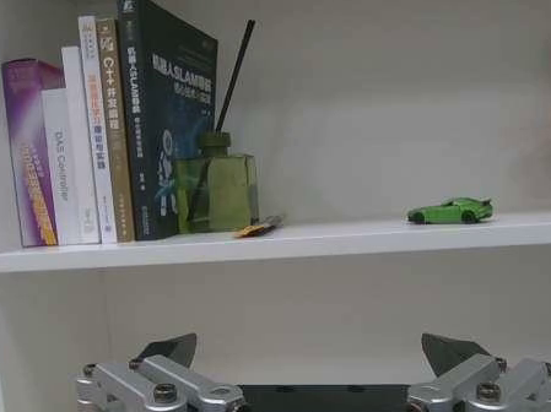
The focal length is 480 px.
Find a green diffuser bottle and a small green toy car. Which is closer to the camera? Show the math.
Green diffuser bottle: pixel (216, 182), depth ~ 56.5 cm
Small green toy car: pixel (459, 210), depth ~ 46.7 cm
Compare the depths: 46.7 < 56.5
Answer: small green toy car
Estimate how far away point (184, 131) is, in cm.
59.3
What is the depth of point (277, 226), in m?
0.610
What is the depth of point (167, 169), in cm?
54.5
